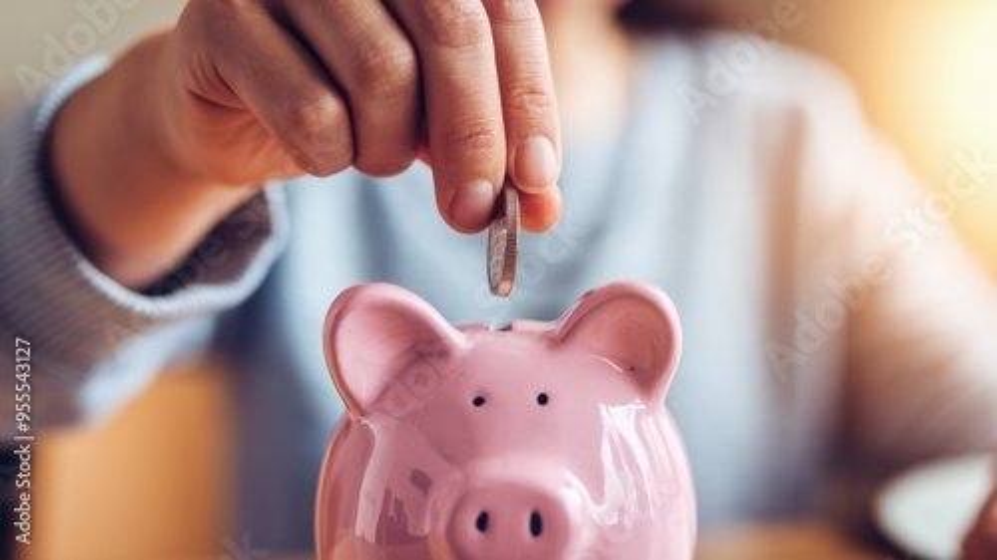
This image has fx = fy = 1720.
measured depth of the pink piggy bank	0.384 metres
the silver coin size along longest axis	0.027 metres
